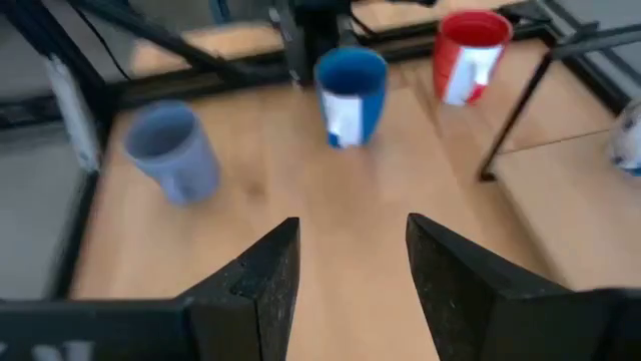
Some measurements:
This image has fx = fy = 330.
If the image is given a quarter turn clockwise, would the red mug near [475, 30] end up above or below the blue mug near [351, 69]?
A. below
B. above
A.
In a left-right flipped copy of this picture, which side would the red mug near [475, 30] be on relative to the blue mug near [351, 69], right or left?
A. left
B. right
A.
